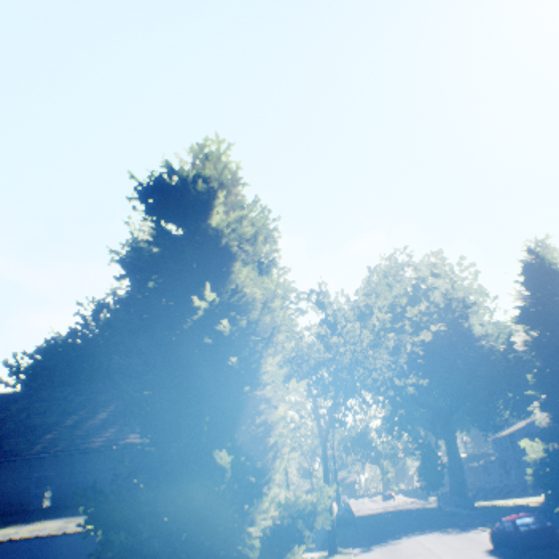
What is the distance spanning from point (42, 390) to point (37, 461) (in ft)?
23.4

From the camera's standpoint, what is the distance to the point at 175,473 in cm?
1399

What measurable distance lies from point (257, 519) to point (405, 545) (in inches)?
818

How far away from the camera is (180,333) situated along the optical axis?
15.3 m

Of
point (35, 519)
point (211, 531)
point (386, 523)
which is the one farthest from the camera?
point (386, 523)

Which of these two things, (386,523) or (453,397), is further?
(453,397)

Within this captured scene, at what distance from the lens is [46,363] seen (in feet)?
137

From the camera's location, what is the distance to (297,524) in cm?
1498

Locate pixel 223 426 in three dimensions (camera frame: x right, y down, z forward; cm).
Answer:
(-163, 459, 1583)

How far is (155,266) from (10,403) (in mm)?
19386

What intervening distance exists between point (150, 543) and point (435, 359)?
148ft

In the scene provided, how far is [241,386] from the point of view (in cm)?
1515

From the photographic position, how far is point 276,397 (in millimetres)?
15180

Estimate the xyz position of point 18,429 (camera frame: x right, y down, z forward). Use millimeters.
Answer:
(-13140, 7868, 27914)

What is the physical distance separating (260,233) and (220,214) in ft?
4.97

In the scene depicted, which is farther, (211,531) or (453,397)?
(453,397)

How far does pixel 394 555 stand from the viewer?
85.8 feet

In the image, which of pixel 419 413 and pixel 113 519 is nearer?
pixel 113 519

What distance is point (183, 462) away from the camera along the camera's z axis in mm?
14346

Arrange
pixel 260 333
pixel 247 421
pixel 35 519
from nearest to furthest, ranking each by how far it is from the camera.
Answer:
1. pixel 247 421
2. pixel 260 333
3. pixel 35 519

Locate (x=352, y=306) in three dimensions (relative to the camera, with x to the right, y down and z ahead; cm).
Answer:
(1027, 391, 6847)

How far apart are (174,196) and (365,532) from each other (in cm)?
3387

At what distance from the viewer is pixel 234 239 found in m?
17.4
